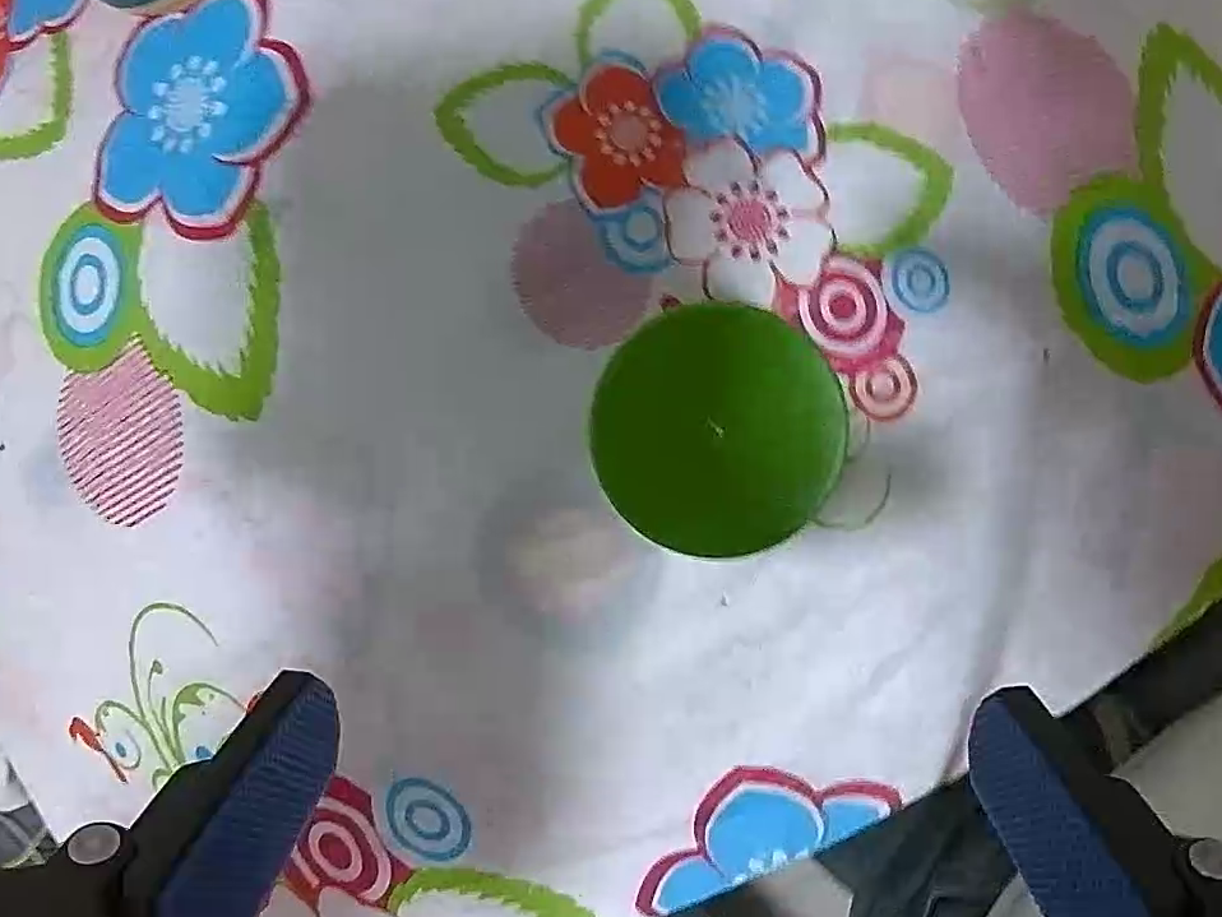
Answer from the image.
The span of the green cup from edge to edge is 1.9 inches.
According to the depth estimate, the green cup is 5.7 inches from the camera.
